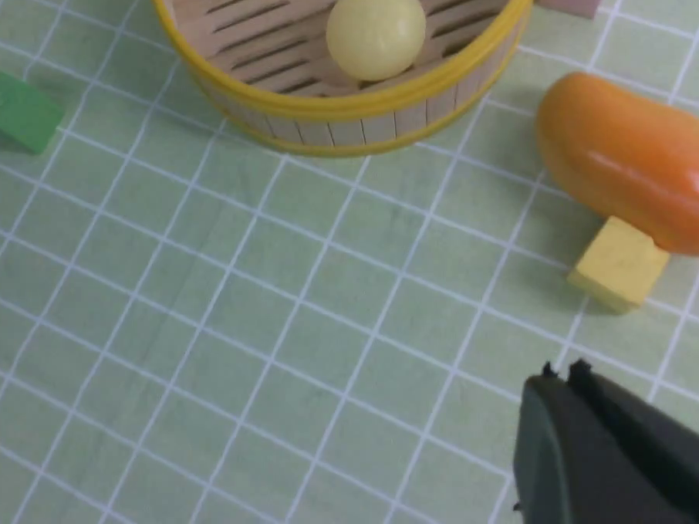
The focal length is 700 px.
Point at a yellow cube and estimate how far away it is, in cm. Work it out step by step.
Pixel: (617, 270)
Edge pixels: (598, 300), (642, 232)
Apparent size = √((642 − 598)² + (300 − 232)²) = 81 px
Physical size ≈ 4.0 cm
Distance = focal length × physical size ÷ apparent size = 700 × 4.0 ÷ 81 = 34.6 cm
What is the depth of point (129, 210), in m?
0.463
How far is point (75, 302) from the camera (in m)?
0.459
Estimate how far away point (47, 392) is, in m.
0.451
